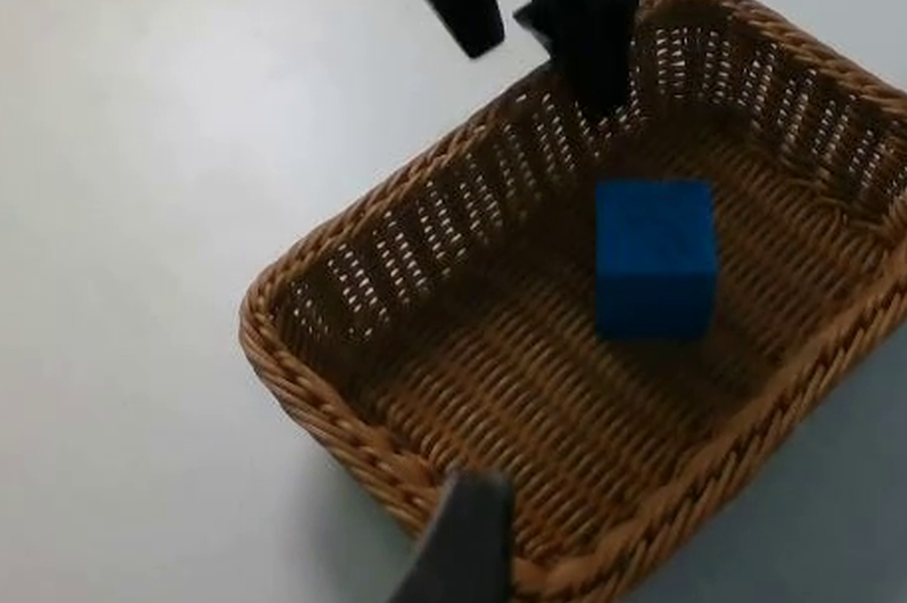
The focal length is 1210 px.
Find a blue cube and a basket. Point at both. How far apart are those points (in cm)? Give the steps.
Blue cube: at (655, 225), depth ≈ 51.3 cm
Basket: at (423, 338), depth ≈ 54.8 cm
Difference across the image ≈ 11.3 cm
Depth difference = 54.8 - 51.3 = 3.5 cm
Distance = sqrt(difference across the image^2 + depth difference^2) = sqrt(11.3^2 + 3.5^2) = 11.8 cm
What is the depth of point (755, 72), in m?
0.596
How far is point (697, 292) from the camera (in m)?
0.509
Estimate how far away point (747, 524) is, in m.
0.500
